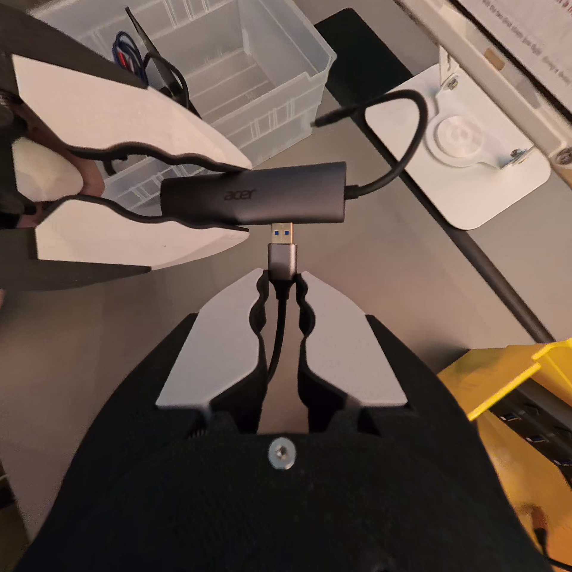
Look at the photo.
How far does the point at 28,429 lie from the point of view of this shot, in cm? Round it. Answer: Looks like 27cm.
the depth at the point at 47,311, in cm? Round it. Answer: It's about 29cm away.
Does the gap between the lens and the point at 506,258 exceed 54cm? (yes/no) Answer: no
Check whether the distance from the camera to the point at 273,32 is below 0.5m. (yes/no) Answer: yes
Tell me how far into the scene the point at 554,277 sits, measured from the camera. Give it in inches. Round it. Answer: The depth is 12in.
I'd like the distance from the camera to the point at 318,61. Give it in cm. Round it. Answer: 25cm, roughly.
